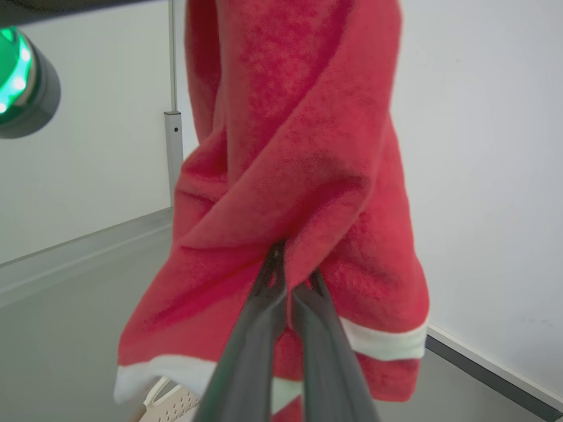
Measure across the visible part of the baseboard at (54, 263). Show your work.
True span ≈ 8.3 cm
Opposite edges: (48, 248), (62, 281)
Span in pixels = √((62 - 48)² + (281 - 248)²) = 36 px
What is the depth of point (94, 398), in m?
0.461
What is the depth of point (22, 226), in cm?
60.4
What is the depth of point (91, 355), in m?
0.517
